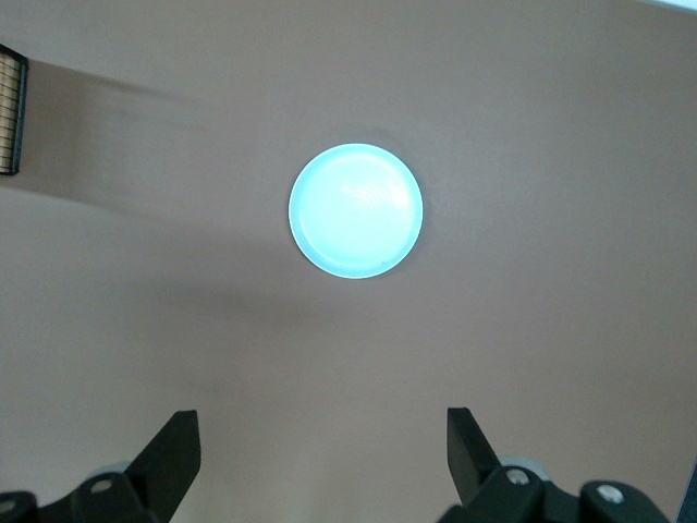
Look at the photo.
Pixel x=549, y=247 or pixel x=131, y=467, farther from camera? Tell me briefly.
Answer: Pixel x=549, y=247, I'd say.
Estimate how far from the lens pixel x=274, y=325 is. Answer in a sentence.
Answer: I'd estimate 61.9 centimetres.
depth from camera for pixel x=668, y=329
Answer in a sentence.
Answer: That's 63.0 centimetres.
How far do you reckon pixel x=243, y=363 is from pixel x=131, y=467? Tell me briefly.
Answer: Close to 52.7 centimetres.
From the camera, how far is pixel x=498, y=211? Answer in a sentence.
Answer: It's 60.3 centimetres away.
